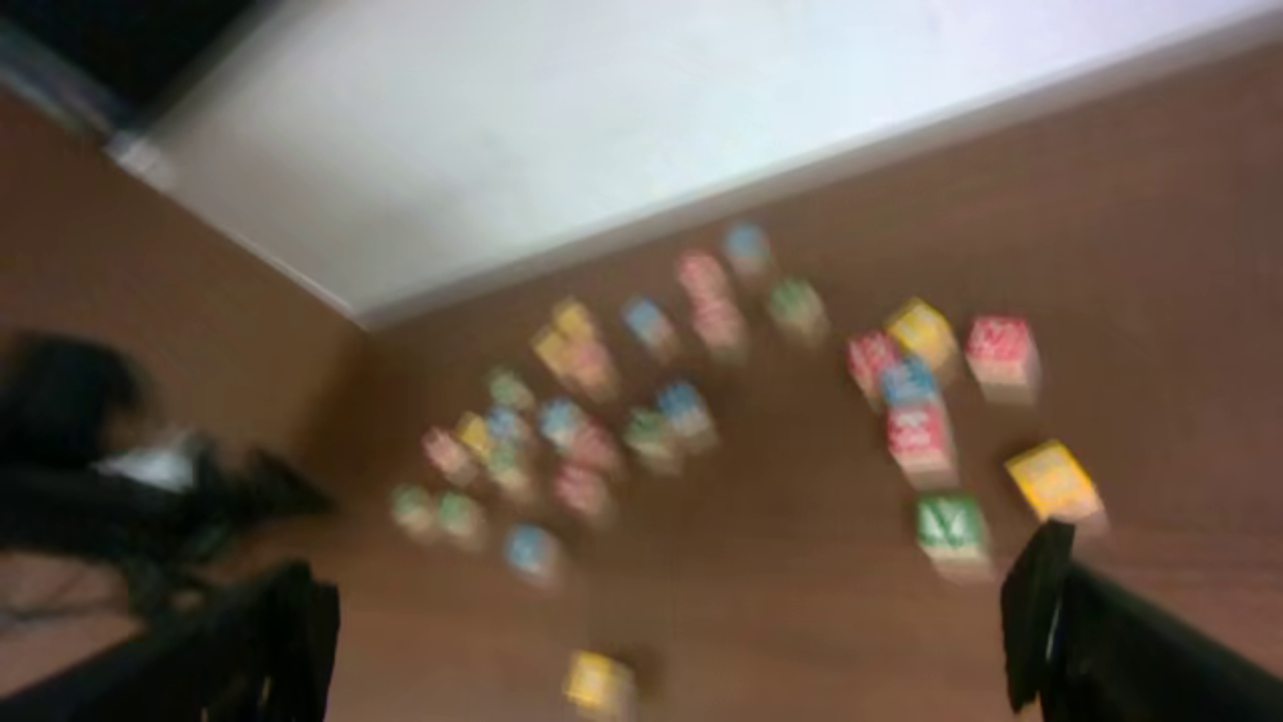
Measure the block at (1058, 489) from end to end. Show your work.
Real size ≈ 5.2 cm
Edge pixels: (1032, 449), (1083, 526)
Apparent size = √((1083 - 1032)² + (526 - 449)²) = 92 px
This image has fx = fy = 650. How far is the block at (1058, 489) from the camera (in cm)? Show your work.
Distance = focal length · real size / apparent size = 650 · 5.2 / 92 = 36.7 cm
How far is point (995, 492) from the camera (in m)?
0.399
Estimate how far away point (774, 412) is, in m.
0.527
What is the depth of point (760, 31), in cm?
56.2
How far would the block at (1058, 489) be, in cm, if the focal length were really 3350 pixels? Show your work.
Distance = focal length · real size / apparent size = 3350 · 5.2 / 92 = 189.3 cm
